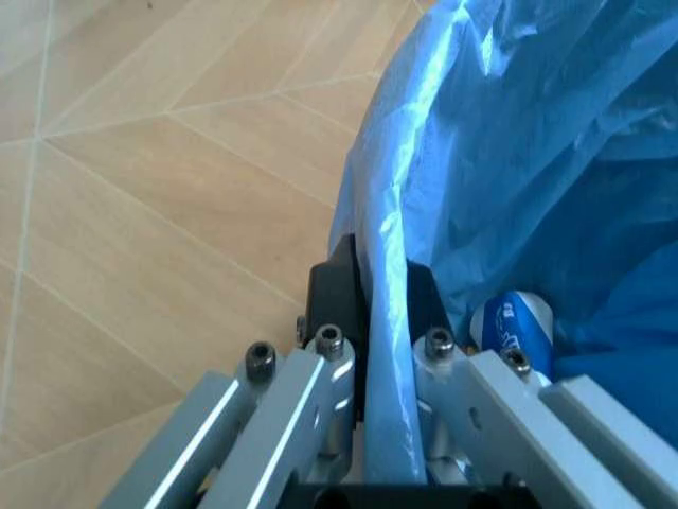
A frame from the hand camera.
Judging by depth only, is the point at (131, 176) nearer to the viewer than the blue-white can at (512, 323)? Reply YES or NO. NO
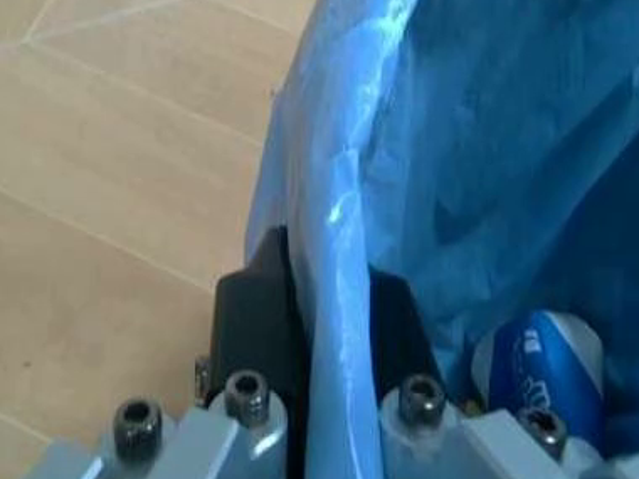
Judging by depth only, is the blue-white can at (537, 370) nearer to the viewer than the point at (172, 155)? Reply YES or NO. YES
